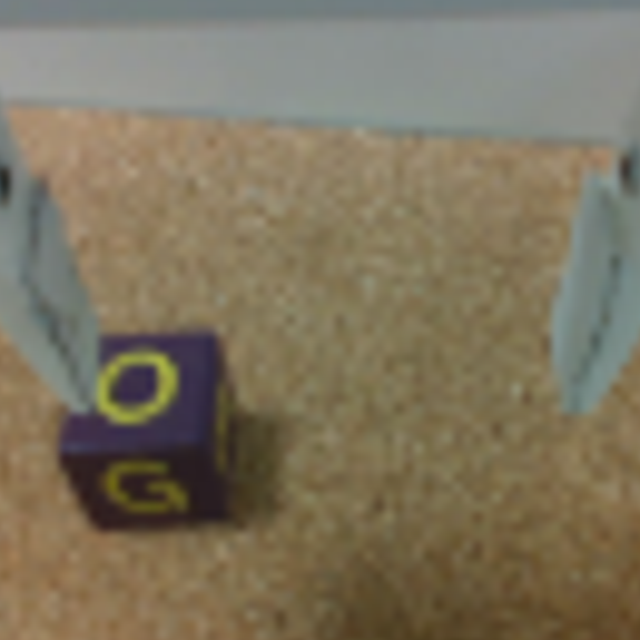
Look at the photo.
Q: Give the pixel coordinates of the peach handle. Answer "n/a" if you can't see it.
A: n/a
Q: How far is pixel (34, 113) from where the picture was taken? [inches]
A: 15.1in.
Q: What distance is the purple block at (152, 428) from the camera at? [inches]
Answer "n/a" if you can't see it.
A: 9.4in.
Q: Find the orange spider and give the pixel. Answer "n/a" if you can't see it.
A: n/a
